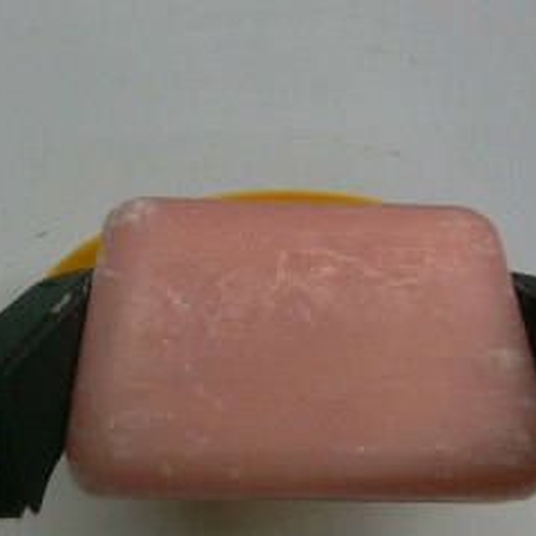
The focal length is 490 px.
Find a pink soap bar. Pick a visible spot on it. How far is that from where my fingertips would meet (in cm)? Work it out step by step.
Where the fingertips would meet: pixel (289, 300), depth ≈ 11.4 cm
Pink soap bar: pixel (304, 369), depth ≈ 7.4 cm
Ahead = object depth − fingertip depth = 7.4 − 11.4 = -4.0 cm
Right of the fingertips ≈ -0.1 cm
Down from the fingertips ≈ 0.8 cm
Total distance = √(ahead² + right² + down²) = √((-4.0)² + (-0.1)² + 0.8²) = 4.1 cm
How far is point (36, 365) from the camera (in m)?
0.07
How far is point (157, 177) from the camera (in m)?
0.21
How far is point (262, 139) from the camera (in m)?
0.23
